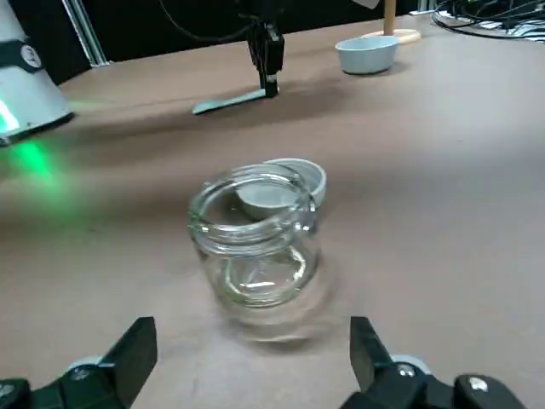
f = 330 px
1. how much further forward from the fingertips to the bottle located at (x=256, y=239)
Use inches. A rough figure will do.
Around 2 in to go.
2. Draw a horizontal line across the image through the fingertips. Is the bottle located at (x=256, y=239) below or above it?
The bottle located at (x=256, y=239) appears above the fingertips in the image.
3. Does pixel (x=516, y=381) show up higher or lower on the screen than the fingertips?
Pixel (x=516, y=381) is lower in the photo.
